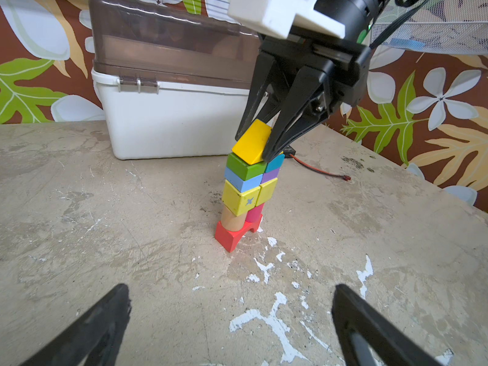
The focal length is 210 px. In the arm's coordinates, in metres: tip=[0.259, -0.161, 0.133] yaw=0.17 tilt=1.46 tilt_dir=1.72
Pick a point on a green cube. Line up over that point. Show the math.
Green cube: pixel (245, 171)
Spot straight below the gripper: below the image
Error right in the image ≈ 0.018 m
Error up in the image ≈ 0.121 m
Image right, in the arm's axes = (cos(yaw), sin(yaw)) = (cos(0.17), sin(0.17)) = (0.986, 0.169)
Image up, in the arm's axes = (-sin(yaw), cos(yaw)) = (-0.169, 0.986)
Move = error right * image right + error up * image up = 0.018 * (0.986, 0.169) + 0.121 * (-0.169, 0.986) = (-0.003, 0.122) m
Goal = tip + move = (0.259, -0.161) + (-0.003, 0.122) = (0.256, -0.039) m
Length of the move = sqrt((-0.003)^2 + 0.122^2) = 0.122 m
Lined up to begin with (within 0.02 m)? 0.122 >= 0.02, so no
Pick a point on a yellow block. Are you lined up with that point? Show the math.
Yellow block: pixel (249, 147)
Spot straight below the gripper: below the image
Error right in the image ≈ 0.019 m
Error up in the image ≈ 0.134 m
Image right, in the arm's axes = (cos(yaw), sin(yaw)) = (cos(0.17), sin(0.17)) = (0.986, 0.169)
Image up, in the arm's axes = (-sin(yaw), cos(yaw)) = (-0.169, 0.986)
Move = error right * image right + error up * image up = 0.019 * (0.986, 0.169) + 0.134 * (-0.169, 0.986) = (-0.004, 0.135) m
Goal = tip + move = (0.259, -0.161) + (-0.004, 0.135) = (0.255, -0.026) m
Length of the move = sqrt((-0.004)^2 + 0.135^2) = 0.135 m
Lined up (within 0.02 m)? 0.135 >= 0.02, so no
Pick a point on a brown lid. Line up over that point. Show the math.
Brown lid: pixel (157, 42)
Spot straight below the gripper: below the image
Error right in the image ≈ -0.114 m
Error up in the image ≈ 0.290 m
Image right, in the arm's axes = (cos(yaw), sin(yaw)) = (cos(0.17), sin(0.17)) = (0.986, 0.169)
Image up, in the arm's axes = (-sin(yaw), cos(yaw)) = (-0.169, 0.986)
Move = error right * image right + error up * image up = -0.114 * (0.986, 0.169) + 0.290 * (-0.169, 0.986) = (-0.161, 0.267) m
Goal = tip + move = (0.259, -0.161) + (-0.161, 0.267) = (0.098, 0.106) m
Length of the move = sqrt((-0.161)^2 + 0.267^2) = 0.312 m
Lined up to begin with (within 0.02 m)? 0.312 >= 0.02, so no
